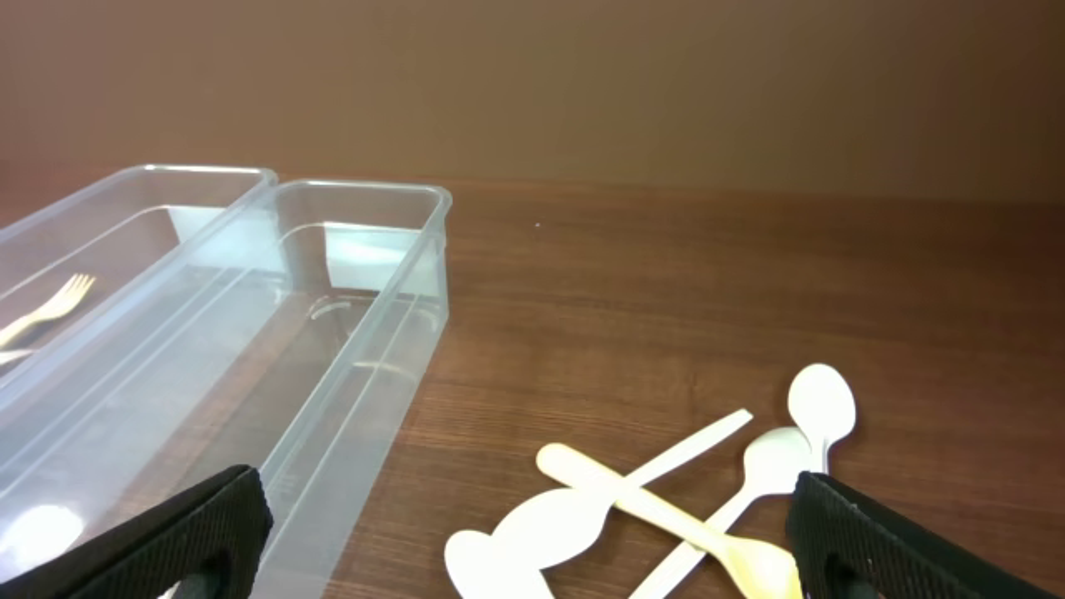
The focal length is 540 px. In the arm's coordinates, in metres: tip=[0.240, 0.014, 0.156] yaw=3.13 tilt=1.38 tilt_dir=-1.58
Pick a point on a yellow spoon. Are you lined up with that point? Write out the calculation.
Yellow spoon: at (759, 564)
Spot straight below the gripper: below the image
Gap right in the image: about 0.105 m
Gap up in the image: about 0.072 m
Image right, in the arm's axes = (cos(yaw), sin(yaw)) = (cos(3.13), sin(3.13)) = (-1.000, 0.012)
Image up, in the arm's axes = (-sin(yaw), cos(yaw)) = (-0.012, -1.000)
Move = gap right * image right + gap up * image up = 0.105 * (-1.000, 0.012) + 0.072 * (-0.012, -1.000) = (-0.106, -0.071) m
Goal = tip + move = (0.240, 0.014) + (-0.106, -0.071) = (0.134, -0.057) m
Length of the move = sqrt((-0.106)^2 + (-0.071)^2) = 0.128 m
Lined up (within 0.02 m)? 0.128 >= 0.02, so no
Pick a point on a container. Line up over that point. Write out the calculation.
Container: at (257, 365)
Spot straight below the gripper: below the image
Gap right in the image: about -0.190 m
Gap up in the image: about 0.219 m
Image right, in the arm's axes = (cos(yaw), sin(yaw)) = (cos(3.13), sin(3.13)) = (-1.000, 0.012)
Image up, in the arm's axes = (-sin(yaw), cos(yaw)) = (-0.012, -1.000)
Move = gap right * image right + gap up * image up = -0.190 * (-1.000, 0.012) + 0.219 * (-0.012, -1.000) = (0.187, -0.221) m
Goal = tip + move = (0.240, 0.014) + (0.187, -0.221) = (0.427, -0.207) m
Length of the move = sqrt(0.187^2 + (-0.221)^2) = 0.289 m
Already lined up (within 0.02 m)? 0.289 >= 0.02, so no
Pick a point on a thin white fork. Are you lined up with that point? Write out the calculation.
Thin white fork: at (72, 292)
Spot straight below the gripper: below the image
Gap right in the image: about -0.326 m
Gap up in the image: about 0.253 m
Image right, in the arm's axes = (cos(yaw), sin(yaw)) = (cos(3.13), sin(3.13)) = (-1.000, 0.012)
Image up, in the arm's axes = (-sin(yaw), cos(yaw)) = (-0.012, -1.000)
Move = gap right * image right + gap up * image up = -0.326 * (-1.000, 0.012) + 0.253 * (-0.012, -1.000) = (0.323, -0.257) m
Goal = tip + move = (0.240, 0.014) + (0.323, -0.257) = (0.563, -0.243) m
Length of the move = sqrt(0.323^2 + (-0.257)^2) = 0.413 m
Lined up (within 0.02 m)? 0.413 >= 0.02, so no
